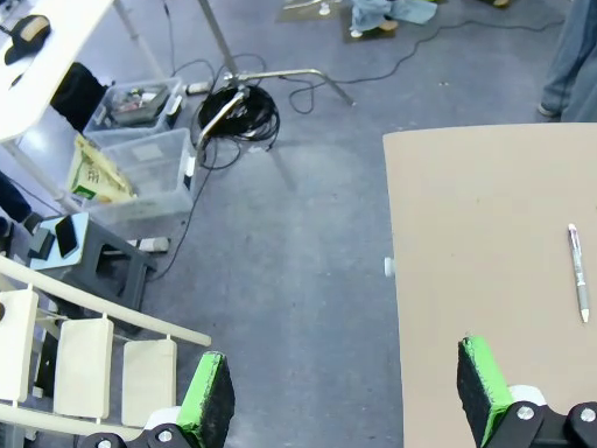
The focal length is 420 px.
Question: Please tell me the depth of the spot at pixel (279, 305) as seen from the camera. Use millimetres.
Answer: It's 1541 mm away.

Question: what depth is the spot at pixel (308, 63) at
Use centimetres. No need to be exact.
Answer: Somewhere near 217 cm.

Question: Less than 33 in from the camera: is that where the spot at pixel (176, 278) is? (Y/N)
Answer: N

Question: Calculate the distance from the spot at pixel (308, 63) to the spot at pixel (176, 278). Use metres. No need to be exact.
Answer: My estimate is 1.31 m.

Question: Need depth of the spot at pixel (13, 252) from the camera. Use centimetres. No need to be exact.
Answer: Somewhere near 203 cm.

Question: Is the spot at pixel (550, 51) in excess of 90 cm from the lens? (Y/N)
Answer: Y

